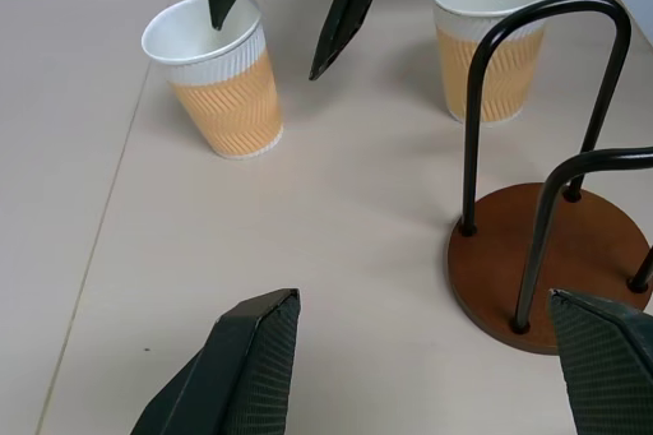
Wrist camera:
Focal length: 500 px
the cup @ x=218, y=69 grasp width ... 0.062 metres
